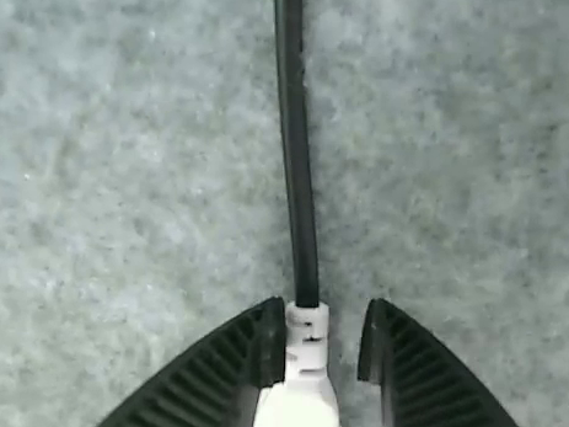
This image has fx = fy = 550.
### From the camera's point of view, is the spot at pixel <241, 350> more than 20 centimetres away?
nope

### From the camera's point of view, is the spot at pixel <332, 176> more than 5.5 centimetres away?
yep

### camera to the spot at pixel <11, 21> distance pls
approximately 11.9 centimetres

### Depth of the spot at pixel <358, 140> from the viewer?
approximately 11.8 centimetres

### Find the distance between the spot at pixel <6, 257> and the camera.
approximately 13.2 centimetres

